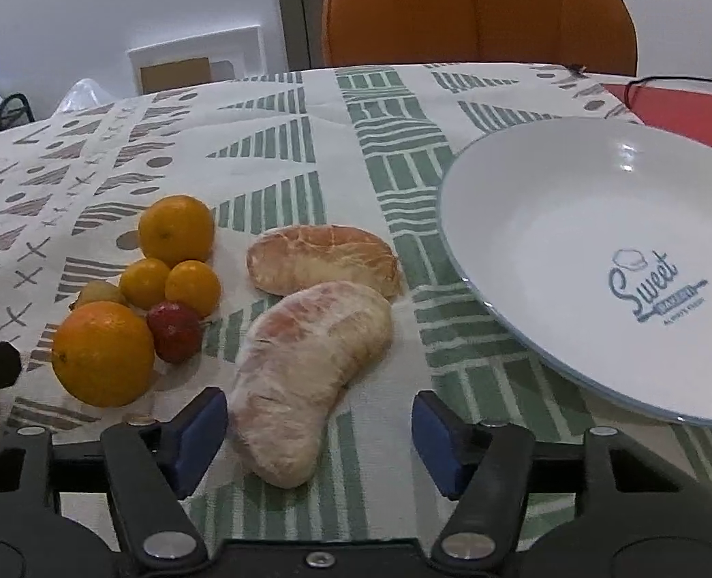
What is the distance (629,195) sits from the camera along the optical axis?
247mm

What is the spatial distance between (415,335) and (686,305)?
127mm

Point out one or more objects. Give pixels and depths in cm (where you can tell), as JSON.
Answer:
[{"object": "white plate", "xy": [545, 210], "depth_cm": 24.3}, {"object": "peeled pomelo segment", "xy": [313, 366], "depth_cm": 16.6}, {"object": "small red fruit", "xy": [175, 330], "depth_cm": 19.0}, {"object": "black cable", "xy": [711, 79]}]

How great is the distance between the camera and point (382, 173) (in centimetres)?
29.3

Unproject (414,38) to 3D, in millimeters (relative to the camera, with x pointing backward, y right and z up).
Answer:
(-626, 84, 337)

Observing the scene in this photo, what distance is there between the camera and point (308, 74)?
1.464 ft

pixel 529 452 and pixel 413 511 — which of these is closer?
pixel 529 452

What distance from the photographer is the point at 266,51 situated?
59.68 inches

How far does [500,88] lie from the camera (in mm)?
383

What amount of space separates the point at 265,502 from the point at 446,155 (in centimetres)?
23.2

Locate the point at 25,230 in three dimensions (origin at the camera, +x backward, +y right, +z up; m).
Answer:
(-0.270, -0.207, 0.036)

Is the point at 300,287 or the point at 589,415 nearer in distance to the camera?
the point at 589,415

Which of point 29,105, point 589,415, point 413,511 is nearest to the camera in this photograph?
point 413,511

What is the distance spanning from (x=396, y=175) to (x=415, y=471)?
0.184 metres

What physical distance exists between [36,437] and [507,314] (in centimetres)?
13.8

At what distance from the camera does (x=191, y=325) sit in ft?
0.639

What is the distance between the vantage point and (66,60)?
144.6 centimetres

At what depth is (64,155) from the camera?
14.47 inches
